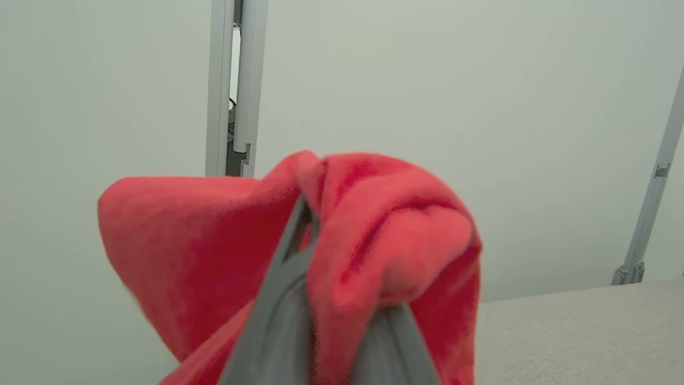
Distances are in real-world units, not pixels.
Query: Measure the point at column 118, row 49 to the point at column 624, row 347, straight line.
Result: 70.7 centimeters.
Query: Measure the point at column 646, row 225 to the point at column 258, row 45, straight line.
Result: 116.6 centimeters.
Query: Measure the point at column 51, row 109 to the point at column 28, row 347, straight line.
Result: 35.6 centimeters.
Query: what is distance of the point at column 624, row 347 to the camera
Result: 46.0 centimeters.
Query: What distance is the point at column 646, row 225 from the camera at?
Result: 117.4 centimeters.
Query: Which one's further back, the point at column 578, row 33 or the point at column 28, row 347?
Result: The point at column 578, row 33.
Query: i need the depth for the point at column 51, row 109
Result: 52.9 centimeters.
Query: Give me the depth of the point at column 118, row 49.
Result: 54.1 centimeters.
